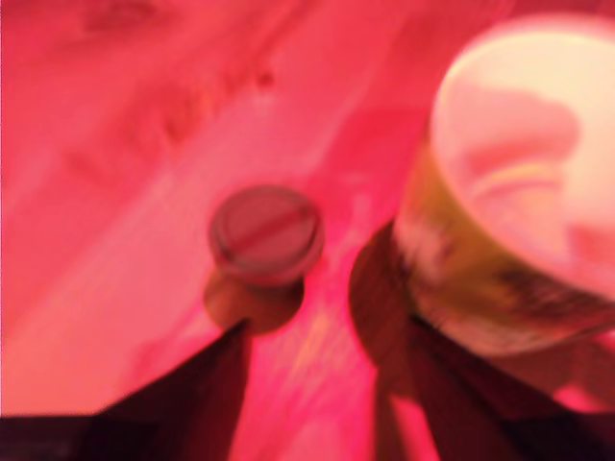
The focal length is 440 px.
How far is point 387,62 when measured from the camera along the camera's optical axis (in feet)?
0.748

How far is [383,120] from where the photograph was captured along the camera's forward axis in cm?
21.0

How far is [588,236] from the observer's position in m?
0.140

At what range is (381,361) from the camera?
0.155 m

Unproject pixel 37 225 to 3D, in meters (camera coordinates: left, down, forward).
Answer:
(0.104, -0.002, 0.171)

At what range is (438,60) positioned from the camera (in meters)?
0.232

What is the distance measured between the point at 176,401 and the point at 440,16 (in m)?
0.246

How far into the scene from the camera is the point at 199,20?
0.767 ft

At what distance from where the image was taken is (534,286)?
0.094m

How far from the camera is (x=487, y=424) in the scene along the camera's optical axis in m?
0.081

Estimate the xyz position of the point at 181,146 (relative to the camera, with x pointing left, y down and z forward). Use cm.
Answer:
(5.5, -3.7, 19.4)

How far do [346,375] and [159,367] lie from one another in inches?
2.53

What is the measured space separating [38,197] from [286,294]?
0.108m

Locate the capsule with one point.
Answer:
(265, 233)

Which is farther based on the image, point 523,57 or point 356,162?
point 356,162

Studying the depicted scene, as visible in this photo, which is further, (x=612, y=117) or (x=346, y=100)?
(x=346, y=100)

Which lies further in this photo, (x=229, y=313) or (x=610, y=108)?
(x=229, y=313)

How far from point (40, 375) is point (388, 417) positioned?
11.6 centimetres
